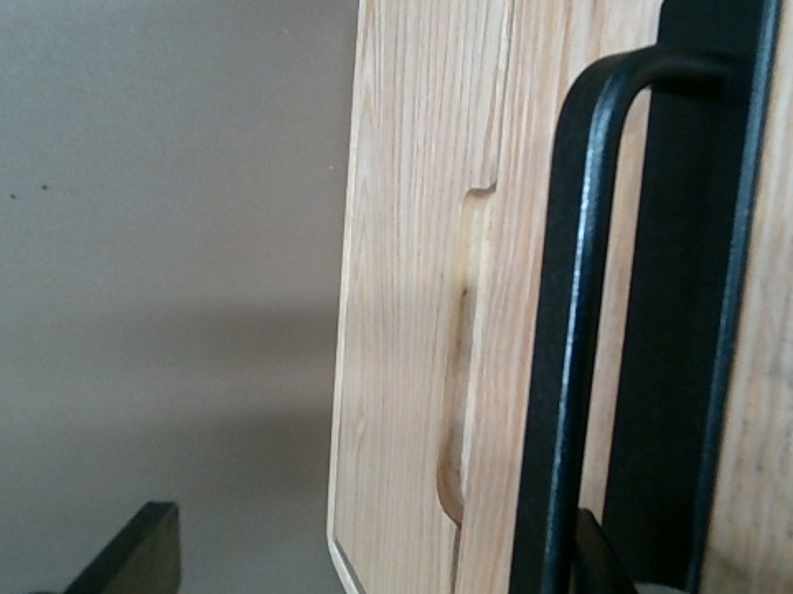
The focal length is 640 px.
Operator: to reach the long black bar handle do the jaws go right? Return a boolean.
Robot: true
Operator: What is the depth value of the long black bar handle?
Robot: The camera sees the long black bar handle at a depth of 11.2 centimeters.
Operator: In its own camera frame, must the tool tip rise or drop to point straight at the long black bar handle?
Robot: In the gripper's camera frame, the direction toward the long black bar handle is up.
